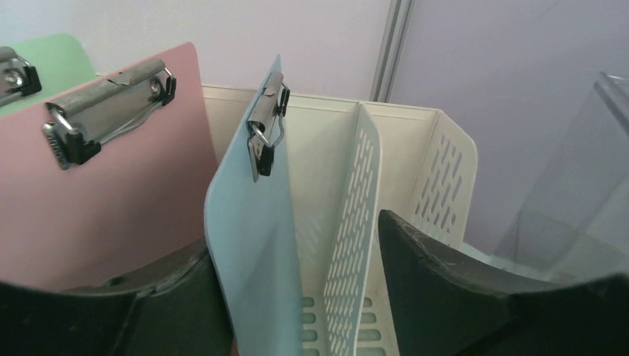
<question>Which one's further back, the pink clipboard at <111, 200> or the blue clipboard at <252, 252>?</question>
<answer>pink clipboard</answer>
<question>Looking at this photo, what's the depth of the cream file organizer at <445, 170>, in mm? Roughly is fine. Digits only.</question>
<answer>291</answer>
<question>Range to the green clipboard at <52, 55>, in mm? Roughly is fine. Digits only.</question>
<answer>222</answer>
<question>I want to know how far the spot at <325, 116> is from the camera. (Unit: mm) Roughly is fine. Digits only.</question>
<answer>293</answer>
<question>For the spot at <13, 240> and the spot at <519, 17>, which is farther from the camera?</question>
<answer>spot at <519, 17></answer>
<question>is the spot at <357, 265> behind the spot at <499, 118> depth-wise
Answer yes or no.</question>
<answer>no</answer>
